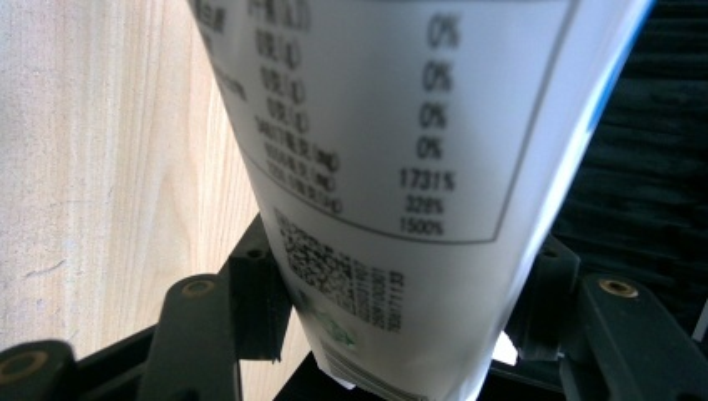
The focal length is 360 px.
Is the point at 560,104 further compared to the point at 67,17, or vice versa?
the point at 67,17

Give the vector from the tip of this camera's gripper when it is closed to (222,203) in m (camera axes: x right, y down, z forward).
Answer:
(-0.099, -0.005, 0.139)

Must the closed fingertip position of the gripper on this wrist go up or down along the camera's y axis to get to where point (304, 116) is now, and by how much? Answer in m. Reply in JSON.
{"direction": "up", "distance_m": 0.017}

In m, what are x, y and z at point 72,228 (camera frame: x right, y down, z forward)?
(-0.120, 0.012, 0.154)

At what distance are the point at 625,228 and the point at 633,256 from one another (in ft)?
0.536

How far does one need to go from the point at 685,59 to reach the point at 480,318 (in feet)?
7.551

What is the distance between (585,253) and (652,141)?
24.90 inches

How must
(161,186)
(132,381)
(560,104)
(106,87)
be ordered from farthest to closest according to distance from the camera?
(161,186), (106,87), (132,381), (560,104)

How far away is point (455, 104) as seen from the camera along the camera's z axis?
4.0 centimetres

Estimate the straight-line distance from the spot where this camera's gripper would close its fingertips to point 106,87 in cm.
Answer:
13.3

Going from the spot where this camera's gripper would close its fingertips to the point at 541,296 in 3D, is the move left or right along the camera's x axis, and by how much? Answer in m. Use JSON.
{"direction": "right", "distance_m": 0.031}

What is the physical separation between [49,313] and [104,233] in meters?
0.038

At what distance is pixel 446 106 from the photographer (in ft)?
0.132

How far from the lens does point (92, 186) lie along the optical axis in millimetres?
158

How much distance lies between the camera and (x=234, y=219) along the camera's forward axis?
26.9 cm

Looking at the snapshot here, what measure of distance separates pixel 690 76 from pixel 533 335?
7.489 ft

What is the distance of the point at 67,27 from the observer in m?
0.135

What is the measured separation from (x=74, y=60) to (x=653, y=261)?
242.5cm

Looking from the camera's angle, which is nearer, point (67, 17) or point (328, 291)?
point (328, 291)

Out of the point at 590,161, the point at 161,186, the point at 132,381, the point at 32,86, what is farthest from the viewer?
the point at 590,161

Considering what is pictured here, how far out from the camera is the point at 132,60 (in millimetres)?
162

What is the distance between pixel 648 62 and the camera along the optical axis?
1.701m

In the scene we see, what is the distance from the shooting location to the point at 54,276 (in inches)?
5.96

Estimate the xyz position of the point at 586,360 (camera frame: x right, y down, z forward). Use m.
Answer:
(0.044, 0.030, 0.068)

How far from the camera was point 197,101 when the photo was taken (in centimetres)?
20.7

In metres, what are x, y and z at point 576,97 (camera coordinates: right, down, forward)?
(0.025, -0.012, 0.041)
